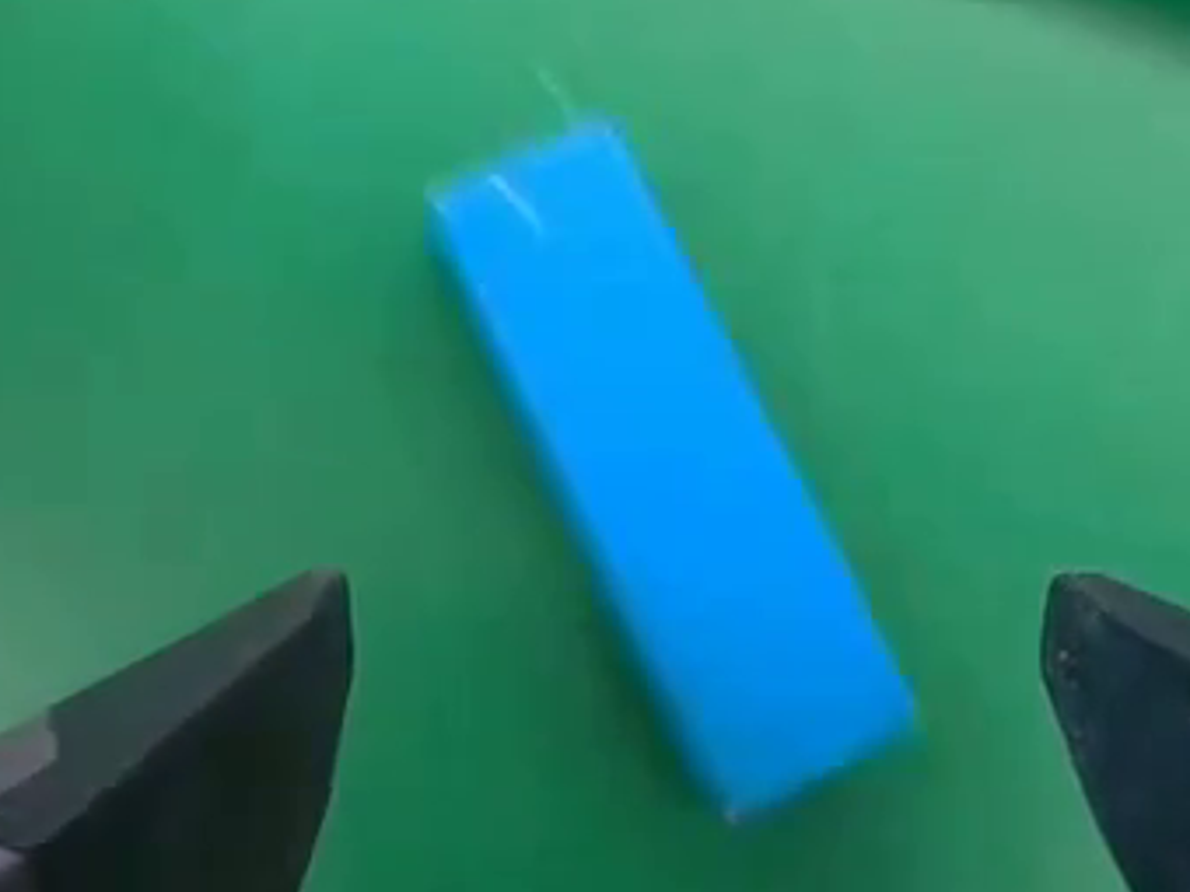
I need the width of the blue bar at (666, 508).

Something like 0.9 inches.

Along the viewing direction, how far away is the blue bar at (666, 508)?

It's 4.5 inches away.

